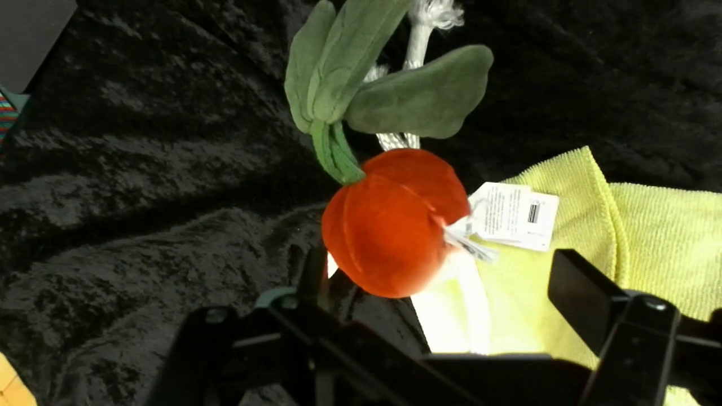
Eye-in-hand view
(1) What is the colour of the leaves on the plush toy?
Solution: The leaves are green.
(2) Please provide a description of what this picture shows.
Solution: The picture shows a plush toy with a round body, fabric leaves and a label, lying on dark crushed fabric beside a folded cloth, with the black jaws of a gripper in the foreground.
(3) I want to know how far the tomato at (395,226) is from the camera. Answer in centimeters.
Solution: 18.6 cm
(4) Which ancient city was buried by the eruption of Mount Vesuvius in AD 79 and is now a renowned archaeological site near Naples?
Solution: Pompeii
(5) Please determine how far apart the tomato at (395,226) and the yellow cloth at (665,243) are. Answer in centimeters.
Solution: 13.4 cm
